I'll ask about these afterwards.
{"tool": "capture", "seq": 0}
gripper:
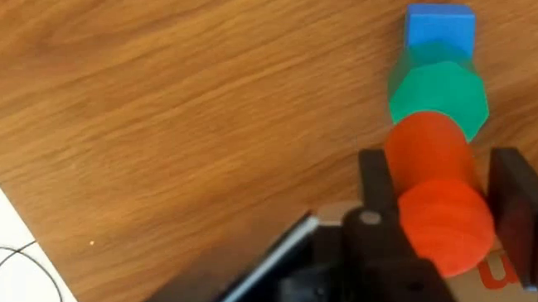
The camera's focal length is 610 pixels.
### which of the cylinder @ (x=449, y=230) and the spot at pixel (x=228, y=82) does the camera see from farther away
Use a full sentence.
Of the cylinder @ (x=449, y=230) and the spot at pixel (x=228, y=82), the camera is farther from the spot at pixel (x=228, y=82).

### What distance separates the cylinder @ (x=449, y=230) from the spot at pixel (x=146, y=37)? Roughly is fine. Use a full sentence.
Between the cylinder @ (x=449, y=230) and the spot at pixel (x=146, y=37), the distance is 22 cm.

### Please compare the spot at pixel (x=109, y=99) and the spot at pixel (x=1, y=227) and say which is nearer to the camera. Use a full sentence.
Looking at the spot at pixel (x=109, y=99) and the spot at pixel (x=1, y=227), the camera sits closer to the spot at pixel (x=109, y=99).

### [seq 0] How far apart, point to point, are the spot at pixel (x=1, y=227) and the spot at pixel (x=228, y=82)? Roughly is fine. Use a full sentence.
Going straight from the spot at pixel (x=1, y=227) to the spot at pixel (x=228, y=82) covers 116 cm.

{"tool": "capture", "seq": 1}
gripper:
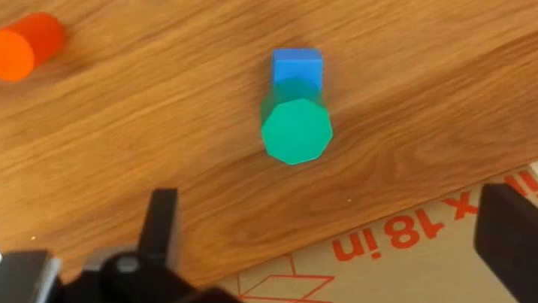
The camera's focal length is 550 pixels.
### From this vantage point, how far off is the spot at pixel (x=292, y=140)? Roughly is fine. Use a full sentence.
The spot at pixel (x=292, y=140) has a depth from the camera of 31 cm.

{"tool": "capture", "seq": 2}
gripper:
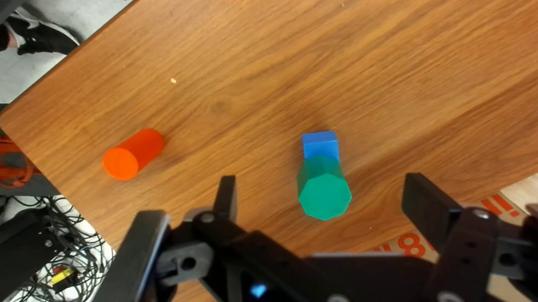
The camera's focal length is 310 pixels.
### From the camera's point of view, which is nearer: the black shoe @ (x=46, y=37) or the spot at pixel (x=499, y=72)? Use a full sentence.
Between the spot at pixel (x=499, y=72) and the black shoe @ (x=46, y=37), the nearer to the camera turns out to be the spot at pixel (x=499, y=72).

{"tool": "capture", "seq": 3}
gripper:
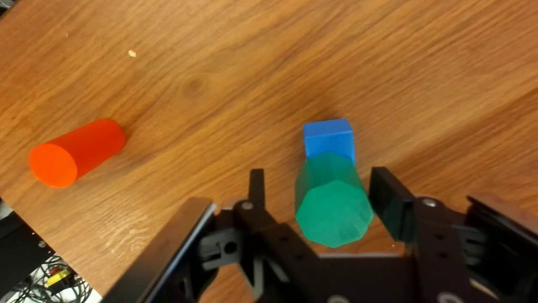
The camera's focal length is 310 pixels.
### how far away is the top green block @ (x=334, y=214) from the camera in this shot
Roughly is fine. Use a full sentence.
From the viewpoint of this photo, the top green block @ (x=334, y=214) is 16 cm away.

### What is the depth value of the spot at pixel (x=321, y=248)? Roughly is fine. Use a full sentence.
The spot at pixel (x=321, y=248) appears at a camera distance of 27 cm.

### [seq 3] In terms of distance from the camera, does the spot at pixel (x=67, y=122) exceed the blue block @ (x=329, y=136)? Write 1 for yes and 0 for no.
1

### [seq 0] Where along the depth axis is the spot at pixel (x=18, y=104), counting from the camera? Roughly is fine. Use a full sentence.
The camera is separated from the spot at pixel (x=18, y=104) by 37 cm.

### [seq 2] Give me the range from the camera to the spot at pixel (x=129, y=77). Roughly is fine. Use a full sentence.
Measured from the camera, the spot at pixel (x=129, y=77) is 30 cm away.

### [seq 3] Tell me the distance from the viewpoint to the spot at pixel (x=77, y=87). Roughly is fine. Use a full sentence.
The camera sees the spot at pixel (x=77, y=87) at a depth of 24 cm.

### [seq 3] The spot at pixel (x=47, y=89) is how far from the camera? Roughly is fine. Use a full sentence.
The spot at pixel (x=47, y=89) sits 24 cm from the camera.

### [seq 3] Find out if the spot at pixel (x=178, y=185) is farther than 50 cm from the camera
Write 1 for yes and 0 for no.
0

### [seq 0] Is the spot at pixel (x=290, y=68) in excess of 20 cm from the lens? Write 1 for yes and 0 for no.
1

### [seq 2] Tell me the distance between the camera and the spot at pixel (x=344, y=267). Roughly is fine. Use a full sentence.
The spot at pixel (x=344, y=267) appears at a camera distance of 9 cm.

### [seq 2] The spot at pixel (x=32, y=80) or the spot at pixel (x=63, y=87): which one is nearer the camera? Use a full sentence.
From the camera's viewpoint, the closer of the spot at pixel (x=32, y=80) and the spot at pixel (x=63, y=87) is the spot at pixel (x=63, y=87).

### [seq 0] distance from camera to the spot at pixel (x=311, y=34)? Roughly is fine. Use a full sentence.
The spot at pixel (x=311, y=34) has a depth from the camera of 32 cm.

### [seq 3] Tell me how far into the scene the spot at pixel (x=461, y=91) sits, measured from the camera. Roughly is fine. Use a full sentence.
Measured from the camera, the spot at pixel (x=461, y=91) is 21 cm away.

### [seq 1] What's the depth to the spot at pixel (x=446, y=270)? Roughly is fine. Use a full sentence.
The camera is separated from the spot at pixel (x=446, y=270) by 39 cm.

